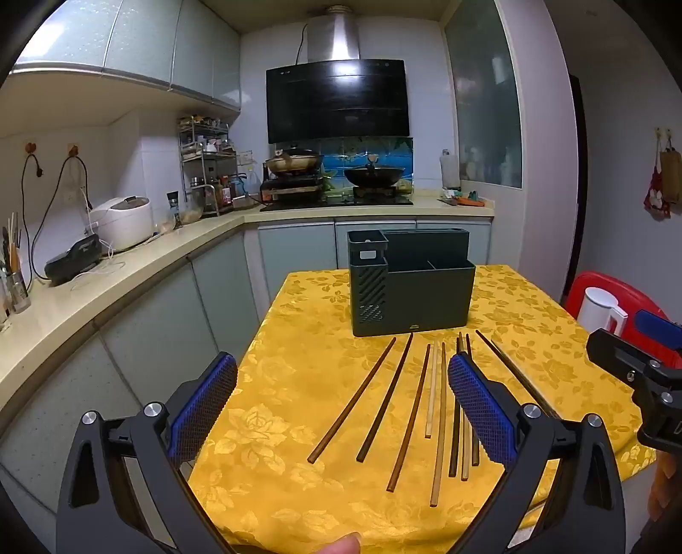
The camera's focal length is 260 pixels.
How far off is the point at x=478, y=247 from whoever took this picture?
45.1 in.
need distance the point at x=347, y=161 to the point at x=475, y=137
31.6 in.
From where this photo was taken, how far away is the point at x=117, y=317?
17.8 in.
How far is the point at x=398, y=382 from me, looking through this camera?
13.1 in.
